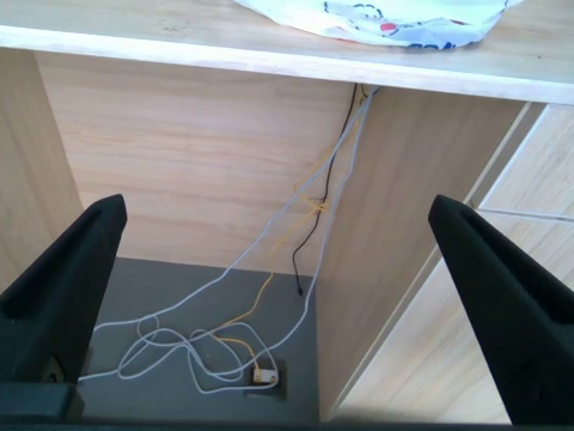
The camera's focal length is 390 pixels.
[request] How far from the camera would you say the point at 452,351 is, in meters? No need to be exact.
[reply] approximately 0.66 meters
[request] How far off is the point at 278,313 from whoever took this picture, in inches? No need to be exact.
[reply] approximately 48 inches
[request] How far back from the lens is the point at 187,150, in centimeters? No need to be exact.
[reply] approximately 99 centimeters
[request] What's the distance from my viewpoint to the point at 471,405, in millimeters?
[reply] approximately 821 millimeters
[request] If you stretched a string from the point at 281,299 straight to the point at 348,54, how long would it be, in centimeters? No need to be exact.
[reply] approximately 103 centimeters
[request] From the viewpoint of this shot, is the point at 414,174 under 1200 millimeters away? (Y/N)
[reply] Y
